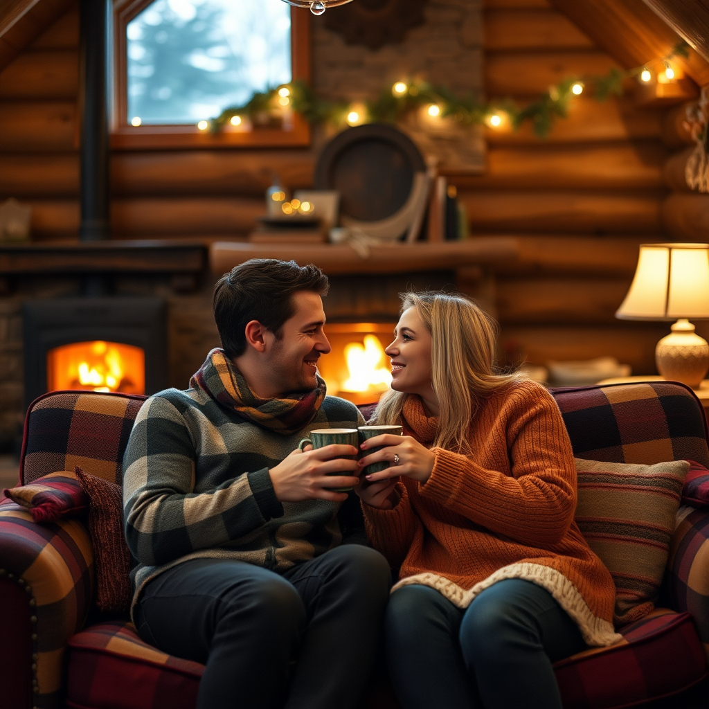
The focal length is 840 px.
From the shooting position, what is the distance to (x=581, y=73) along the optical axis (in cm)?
467

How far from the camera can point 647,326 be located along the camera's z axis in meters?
4.84

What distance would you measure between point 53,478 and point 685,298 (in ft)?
7.81

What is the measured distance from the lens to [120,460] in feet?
6.79

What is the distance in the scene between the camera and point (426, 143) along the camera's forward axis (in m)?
4.58

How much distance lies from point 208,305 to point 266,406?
9.15 ft

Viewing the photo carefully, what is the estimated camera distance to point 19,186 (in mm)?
4734

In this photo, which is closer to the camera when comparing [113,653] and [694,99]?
[113,653]

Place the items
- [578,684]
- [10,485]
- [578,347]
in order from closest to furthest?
1. [578,684]
2. [10,485]
3. [578,347]

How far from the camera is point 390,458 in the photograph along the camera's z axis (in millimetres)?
1628

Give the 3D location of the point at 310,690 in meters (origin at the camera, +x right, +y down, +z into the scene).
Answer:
(-0.08, 0.60, 1.50)

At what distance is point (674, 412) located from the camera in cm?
217

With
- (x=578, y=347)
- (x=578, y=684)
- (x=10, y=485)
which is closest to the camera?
(x=578, y=684)

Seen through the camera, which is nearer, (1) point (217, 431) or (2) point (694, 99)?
(1) point (217, 431)

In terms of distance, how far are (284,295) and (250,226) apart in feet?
9.70

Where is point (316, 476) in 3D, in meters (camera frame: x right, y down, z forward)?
(-0.07, 0.23, 1.59)

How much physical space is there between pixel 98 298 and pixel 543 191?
2.55m

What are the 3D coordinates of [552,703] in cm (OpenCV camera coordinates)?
(35, 62, 149)

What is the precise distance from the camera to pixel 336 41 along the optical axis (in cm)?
460

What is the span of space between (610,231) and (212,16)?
2.62 meters

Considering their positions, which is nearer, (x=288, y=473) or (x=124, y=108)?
(x=288, y=473)

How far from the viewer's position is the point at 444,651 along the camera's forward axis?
1562 mm

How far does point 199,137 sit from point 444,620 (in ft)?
12.0
